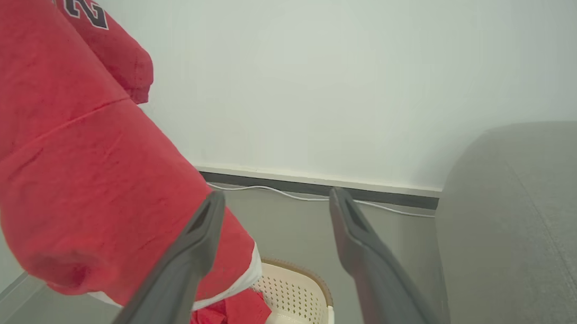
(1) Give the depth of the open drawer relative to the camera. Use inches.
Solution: No open drawer in view, so I can't say.
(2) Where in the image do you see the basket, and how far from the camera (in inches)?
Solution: x=300, y=284, 18.7 inches
